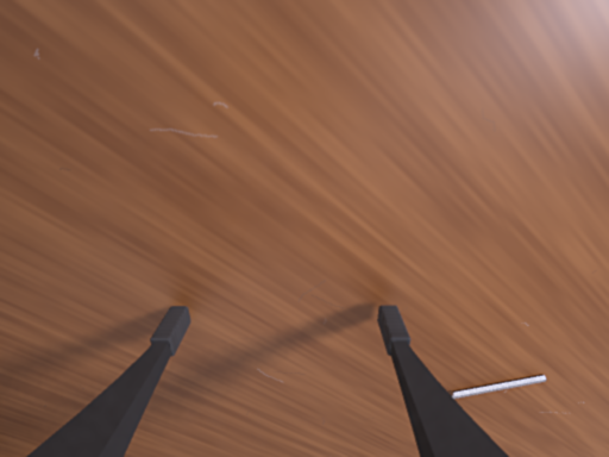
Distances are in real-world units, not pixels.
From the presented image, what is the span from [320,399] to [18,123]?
0.161 m

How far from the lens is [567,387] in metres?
0.157

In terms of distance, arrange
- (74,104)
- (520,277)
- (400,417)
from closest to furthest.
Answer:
(74,104)
(520,277)
(400,417)

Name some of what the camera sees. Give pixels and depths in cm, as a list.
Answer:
- hex key [497, 386]: 15.0 cm

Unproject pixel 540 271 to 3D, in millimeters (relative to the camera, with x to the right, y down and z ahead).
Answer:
(96, 18, 121)

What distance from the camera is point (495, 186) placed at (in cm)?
10.3

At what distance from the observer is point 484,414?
164mm

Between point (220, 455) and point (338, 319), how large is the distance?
4.56 inches

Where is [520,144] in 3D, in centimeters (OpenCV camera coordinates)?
(7.0, -2.7, 9.7)

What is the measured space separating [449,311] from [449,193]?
0.055 m

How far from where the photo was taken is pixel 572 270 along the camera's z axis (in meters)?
0.122

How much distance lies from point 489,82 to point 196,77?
85 millimetres

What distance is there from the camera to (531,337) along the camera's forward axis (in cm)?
13.8

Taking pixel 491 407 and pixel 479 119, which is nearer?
pixel 479 119

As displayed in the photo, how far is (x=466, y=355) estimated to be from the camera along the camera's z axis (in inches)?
5.57

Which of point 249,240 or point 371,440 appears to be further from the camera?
point 371,440

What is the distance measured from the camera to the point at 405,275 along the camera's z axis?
119 mm

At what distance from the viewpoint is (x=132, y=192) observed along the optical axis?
0.098m
